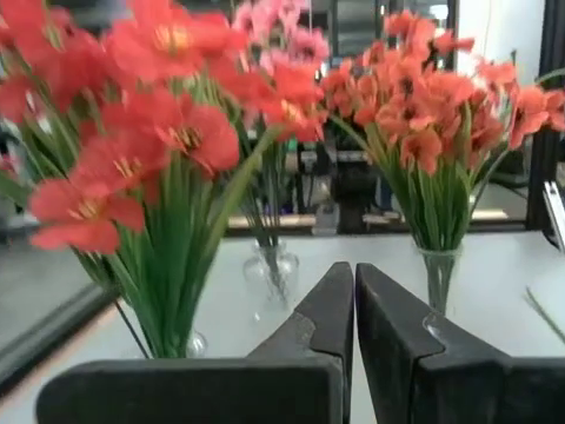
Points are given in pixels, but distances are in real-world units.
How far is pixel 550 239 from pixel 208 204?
0.72 metres

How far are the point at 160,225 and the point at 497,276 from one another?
1.815 ft

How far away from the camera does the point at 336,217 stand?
0.82 metres

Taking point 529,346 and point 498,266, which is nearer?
point 529,346

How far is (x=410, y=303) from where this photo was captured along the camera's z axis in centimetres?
7.7

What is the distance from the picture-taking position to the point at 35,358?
46.7 centimetres

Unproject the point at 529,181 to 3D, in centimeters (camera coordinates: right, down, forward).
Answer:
(47.5, -5.8, 69.0)

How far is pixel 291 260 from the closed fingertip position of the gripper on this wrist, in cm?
38.8

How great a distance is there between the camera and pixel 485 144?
26.3cm

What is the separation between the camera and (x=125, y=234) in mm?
180

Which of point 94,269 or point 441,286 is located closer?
point 94,269

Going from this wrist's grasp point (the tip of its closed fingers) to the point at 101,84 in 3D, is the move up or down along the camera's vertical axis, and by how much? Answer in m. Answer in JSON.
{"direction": "up", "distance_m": 0.071}

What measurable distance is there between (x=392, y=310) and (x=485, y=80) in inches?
10.21

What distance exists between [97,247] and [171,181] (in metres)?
0.04

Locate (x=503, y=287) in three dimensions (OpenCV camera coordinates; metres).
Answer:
(0.322, 0.111, 0.525)

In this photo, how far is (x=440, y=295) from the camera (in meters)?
0.34

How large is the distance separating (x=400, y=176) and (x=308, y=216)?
1.957 feet

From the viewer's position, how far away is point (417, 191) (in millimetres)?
299

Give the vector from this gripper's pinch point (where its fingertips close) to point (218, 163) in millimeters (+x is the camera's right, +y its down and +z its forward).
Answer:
(-44, -39, 39)

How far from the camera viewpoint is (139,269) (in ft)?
0.61

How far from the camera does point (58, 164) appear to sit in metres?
0.18

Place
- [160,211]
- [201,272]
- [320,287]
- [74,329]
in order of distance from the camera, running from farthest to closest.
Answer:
[74,329] → [201,272] → [160,211] → [320,287]

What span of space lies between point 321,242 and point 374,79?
493 millimetres

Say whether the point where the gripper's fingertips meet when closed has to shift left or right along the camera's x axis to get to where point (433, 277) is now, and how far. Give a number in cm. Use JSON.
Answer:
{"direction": "right", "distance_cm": 11.5}

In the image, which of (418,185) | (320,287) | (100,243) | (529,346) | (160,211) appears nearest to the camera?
(320,287)

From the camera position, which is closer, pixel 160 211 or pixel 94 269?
pixel 160 211

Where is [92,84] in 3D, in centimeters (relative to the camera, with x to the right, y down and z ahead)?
(-7.7, -5.2, 16.3)
